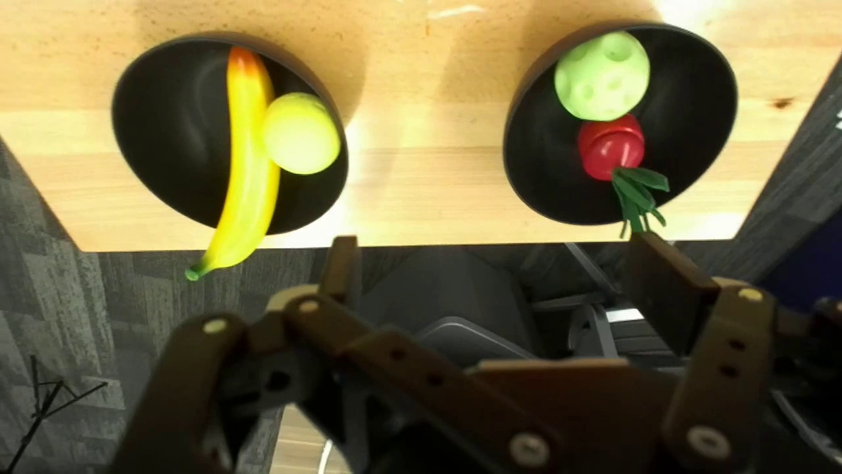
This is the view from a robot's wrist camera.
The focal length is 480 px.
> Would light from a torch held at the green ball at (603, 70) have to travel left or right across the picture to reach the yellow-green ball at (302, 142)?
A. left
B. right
A
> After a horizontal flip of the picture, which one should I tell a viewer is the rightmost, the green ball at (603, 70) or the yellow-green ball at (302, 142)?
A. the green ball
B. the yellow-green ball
B
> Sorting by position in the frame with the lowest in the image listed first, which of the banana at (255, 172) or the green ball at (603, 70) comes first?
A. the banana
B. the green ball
A
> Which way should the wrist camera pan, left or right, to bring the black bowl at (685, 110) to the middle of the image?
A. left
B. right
B
